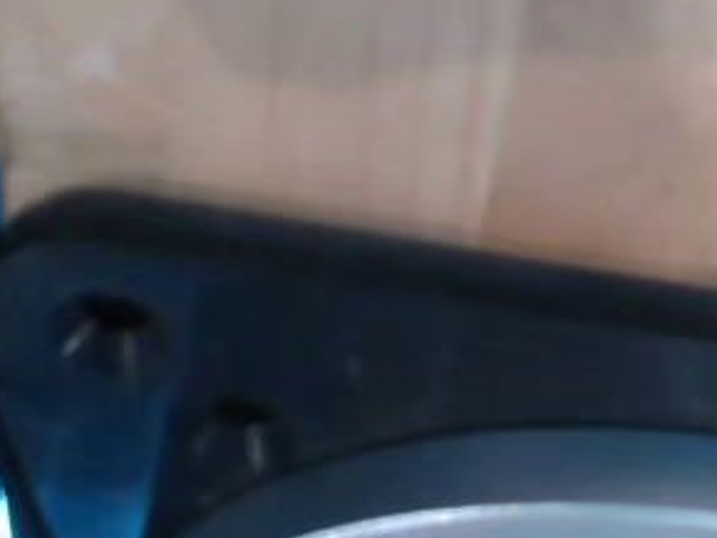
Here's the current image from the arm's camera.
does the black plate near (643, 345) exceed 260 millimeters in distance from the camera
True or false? false
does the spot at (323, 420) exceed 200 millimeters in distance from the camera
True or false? false
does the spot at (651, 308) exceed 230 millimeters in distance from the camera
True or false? false
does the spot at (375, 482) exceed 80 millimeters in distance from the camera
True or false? true
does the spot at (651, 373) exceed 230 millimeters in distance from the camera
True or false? false
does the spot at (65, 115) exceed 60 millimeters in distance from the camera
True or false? true
